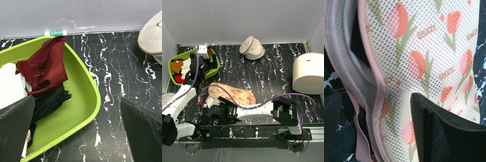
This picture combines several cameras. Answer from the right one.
Operator: Report fingertip-to-laundry bag at pixel <427, 42> range. Use a full sentence.
Robot: The distance from the fingertips to the laundry bag at pixel <427, 42> is 7.2 centimeters.
